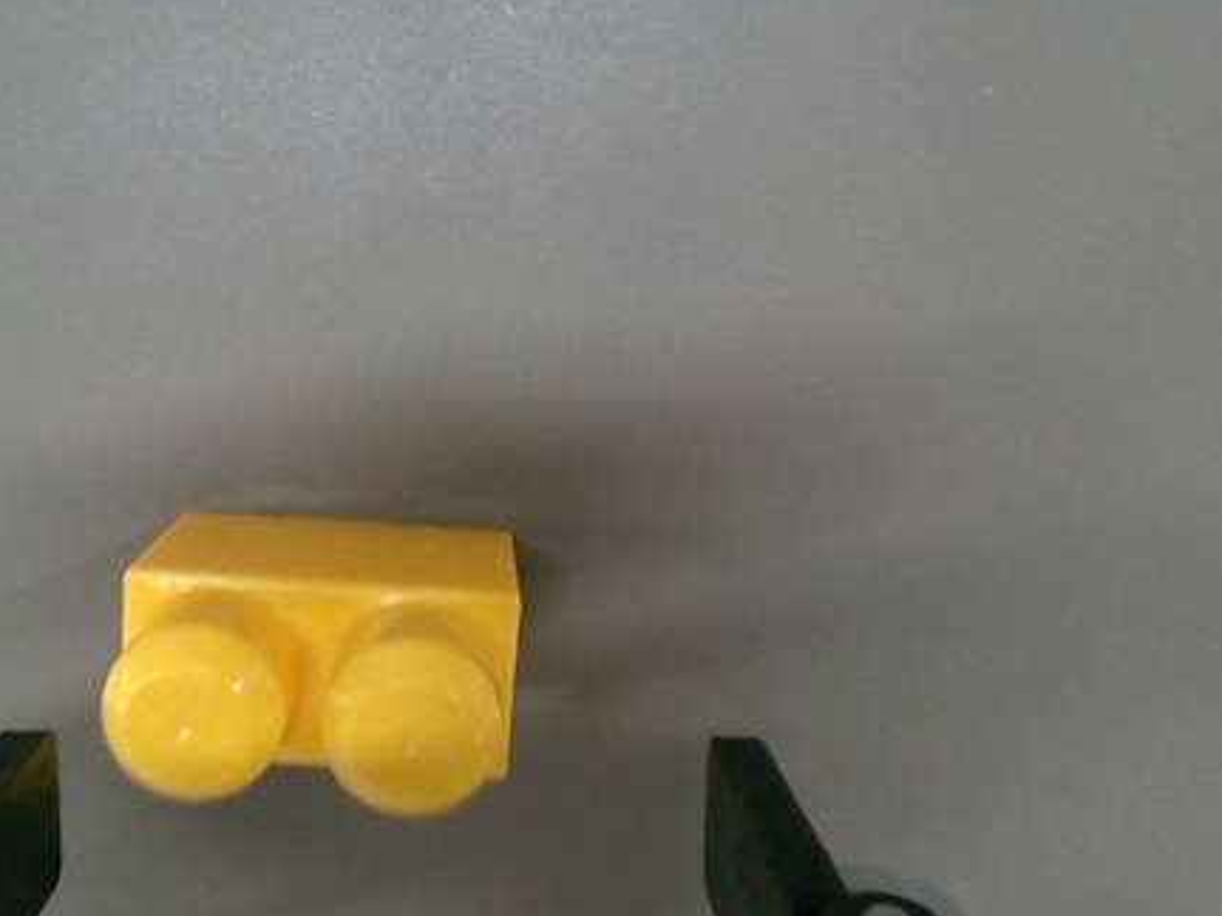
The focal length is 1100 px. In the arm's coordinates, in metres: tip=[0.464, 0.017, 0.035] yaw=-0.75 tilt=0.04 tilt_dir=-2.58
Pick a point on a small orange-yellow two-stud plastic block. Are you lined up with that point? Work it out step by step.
Small orange-yellow two-stud plastic block: pixel (344, 645)
Going straight down, the gripper lands at: (387, 759)
Offset right in the image: about -0.007 m
Offset up in the image: about 0.016 m
Image right, in the arm's axes = (cos(yaw), sin(yaw)) = (cos(-0.75), sin(-0.75)) = (0.732, -0.682)
Image up, in the arm's axes = (-sin(yaw), cos(yaw)) = (0.682, 0.732)
Move = offset right * image right + offset up * image up = -0.007 * (0.732, -0.682) + 0.016 * (0.682, 0.732) = (0.006, 0.016) m
Target = tip + move = (0.464, 0.017) + (0.006, 0.016) = (0.470, 0.033) m
Distance to move = sqrt(0.006^2 + 0.016^2) = 0.017 m
Lined up (within 0.02 m)? 0.017 < 0.02, so yes
